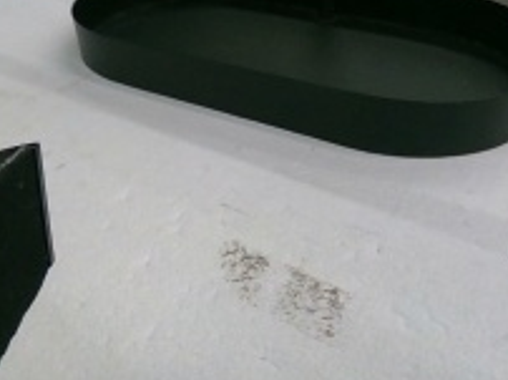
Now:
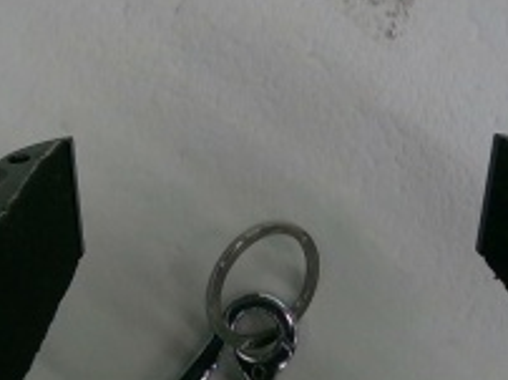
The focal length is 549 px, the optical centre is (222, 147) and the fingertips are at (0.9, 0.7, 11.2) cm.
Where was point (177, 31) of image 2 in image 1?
[149, 353]
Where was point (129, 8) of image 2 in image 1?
[111, 341]
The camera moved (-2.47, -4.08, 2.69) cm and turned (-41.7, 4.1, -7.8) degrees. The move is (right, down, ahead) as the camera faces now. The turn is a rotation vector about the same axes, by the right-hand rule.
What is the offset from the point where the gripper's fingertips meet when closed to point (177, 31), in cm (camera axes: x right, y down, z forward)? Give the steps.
Match in image 1: (149, 353)
Lens distortion: small
Without the rotation = (149, 353) rotated by (41.7, -4.1, 7.8) degrees = (107, -80)
Shift in y = -80 - 31 = -111 px
Pixels from centre = -80 - 147 = -227 px
Depth = (focal length × move down - pixels from centre × move ahead) / shift = (549 × (-4.08) - (-227) × 2.69) / (-111) = (-2239.92 - (-610.63)) / (-111) = -1629.29 / (-111) = 14.7 cm
Right of the camera = (x - centre x) × depth / focal length = (177 - 222) × 14.7 / 549 = -1.2 cm
Down from the camera = (y - centre y) × depth / focal length = (31 - 147) × 14.7 / 549 = -3.1 cm
Offset = (right, down, depth) - fingertips = (-1.2, -3.1, 14.7) - (0.9, 0.7, 11.2) = (-2.1, -3.8, 3.5) cm
If I closed now, would that point be between the fingertips? no
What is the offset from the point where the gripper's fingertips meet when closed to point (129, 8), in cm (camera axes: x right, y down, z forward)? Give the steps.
Match in image 1: (111, 341)
Lens distortion: small
Without the rotation = (111, 341) rotated by (41.7, -4.1, 7.8) degrees = (67, -98)
Shift in y = -98 - 8 = -106 px
Pixels from centre = -98 - 147 = -245 px
Depth = (focal length × move down - pixels from centre × move ahead) / shift = (549 × (-4.08) - (-245) × 2.69) / (-106) = (-2239.92 - (-659.05)) / (-106) = -1580.87 / (-106) = 14.9 cm
Right of the camera = (x - centre x) × depth / focal length = (129 - 222) × 14.9 / 549 = -2.5 cm
Down from the camera = (y - centre y) × depth / focal length = (8 - 147) × 14.9 / 549 = -3.8 cm
Offset = (right, down, depth) - fingertips = (-2.5, -3.8, 14.9) - (0.9, 0.7, 11.2) = (-3.4, -4.5, 3.7) cm
If I closed now, would that point be between the fingertips? no
